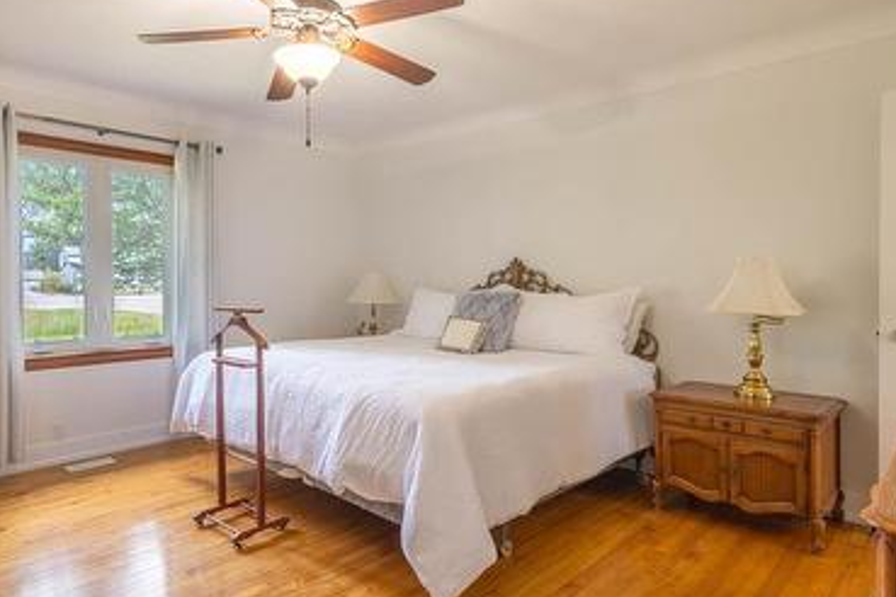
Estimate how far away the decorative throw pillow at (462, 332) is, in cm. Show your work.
Edges: (442, 332), (484, 339)
Actual span ≈ 26.0 cm
Span in pixels = √((484 - 442)² + (339 - 332)²) = 43 px
Focal length ≈ 600 px
Distance = focal length × actual span / span in pixels = 600 × 26.0 / 43 = 362.8 cm
